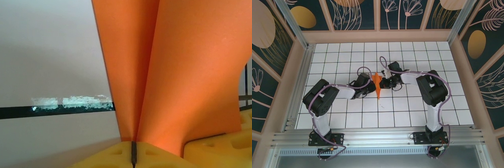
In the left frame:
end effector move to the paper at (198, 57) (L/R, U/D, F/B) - 2.7 centimetres to the right, 4.2 centimetres up, 1.2 centimetres forward
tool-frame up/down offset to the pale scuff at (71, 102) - 2.8 centimetres up
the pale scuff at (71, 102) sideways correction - 2.6 centimetres to the left
